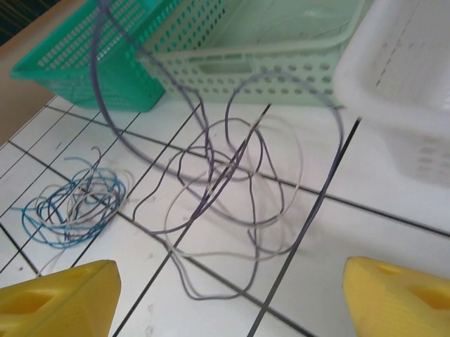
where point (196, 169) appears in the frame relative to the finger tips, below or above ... Above.
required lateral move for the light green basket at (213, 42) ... Left.
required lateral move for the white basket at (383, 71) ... Right.
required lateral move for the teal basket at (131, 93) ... Left.
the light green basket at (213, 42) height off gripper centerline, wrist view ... Up 6.0 cm.
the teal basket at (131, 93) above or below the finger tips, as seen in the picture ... Above.
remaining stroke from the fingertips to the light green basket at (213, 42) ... 42.7 cm.
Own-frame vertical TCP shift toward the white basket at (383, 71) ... Up.
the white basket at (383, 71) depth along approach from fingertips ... 12.0 cm.
